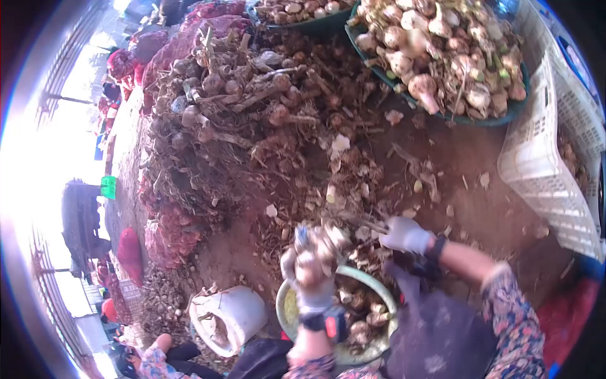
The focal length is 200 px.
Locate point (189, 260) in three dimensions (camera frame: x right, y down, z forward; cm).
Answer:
(-67.7, 34.5, 82.7)

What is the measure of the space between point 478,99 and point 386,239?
0.357 metres

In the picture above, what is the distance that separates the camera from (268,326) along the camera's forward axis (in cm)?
66.4

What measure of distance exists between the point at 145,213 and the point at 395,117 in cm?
198.3

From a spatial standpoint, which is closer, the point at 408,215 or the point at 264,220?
the point at 408,215

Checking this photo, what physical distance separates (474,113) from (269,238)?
68.1 centimetres

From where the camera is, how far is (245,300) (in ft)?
1.983

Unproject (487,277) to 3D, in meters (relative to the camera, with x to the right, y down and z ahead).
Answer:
(0.306, 0.149, 0.224)

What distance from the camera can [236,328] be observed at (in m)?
0.484

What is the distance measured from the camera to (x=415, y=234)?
1.192ft

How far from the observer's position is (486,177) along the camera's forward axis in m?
0.398

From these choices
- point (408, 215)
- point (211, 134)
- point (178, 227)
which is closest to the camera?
point (211, 134)

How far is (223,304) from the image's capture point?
525 mm

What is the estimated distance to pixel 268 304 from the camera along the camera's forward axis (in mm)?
656

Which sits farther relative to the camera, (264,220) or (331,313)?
(264,220)

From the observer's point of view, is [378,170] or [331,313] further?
[378,170]

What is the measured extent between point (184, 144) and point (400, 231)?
1.862 ft

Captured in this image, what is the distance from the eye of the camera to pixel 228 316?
501 millimetres

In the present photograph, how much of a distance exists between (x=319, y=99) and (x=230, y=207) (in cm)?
49.9

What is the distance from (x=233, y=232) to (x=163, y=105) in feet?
1.773

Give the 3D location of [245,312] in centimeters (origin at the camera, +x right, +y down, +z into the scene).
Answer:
(-25.2, 41.8, 56.5)

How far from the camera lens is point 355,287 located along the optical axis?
49.6 cm

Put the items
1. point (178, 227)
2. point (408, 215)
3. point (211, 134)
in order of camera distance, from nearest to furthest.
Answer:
1. point (211, 134)
2. point (408, 215)
3. point (178, 227)
